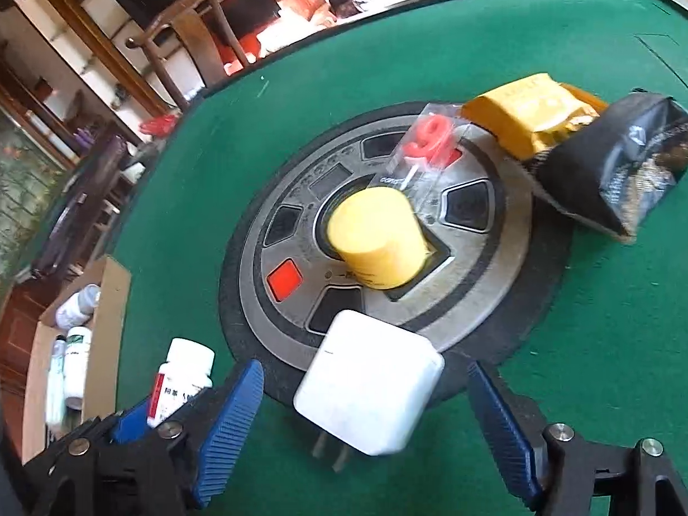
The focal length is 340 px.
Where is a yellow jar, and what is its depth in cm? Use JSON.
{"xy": [377, 242], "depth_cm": 14.9}
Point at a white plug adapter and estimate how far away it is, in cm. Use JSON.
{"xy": [369, 382], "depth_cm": 12.4}
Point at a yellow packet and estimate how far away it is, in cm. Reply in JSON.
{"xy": [530, 111], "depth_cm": 15.9}
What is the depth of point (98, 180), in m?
1.298
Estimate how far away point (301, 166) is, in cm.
26.6
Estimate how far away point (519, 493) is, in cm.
6.1
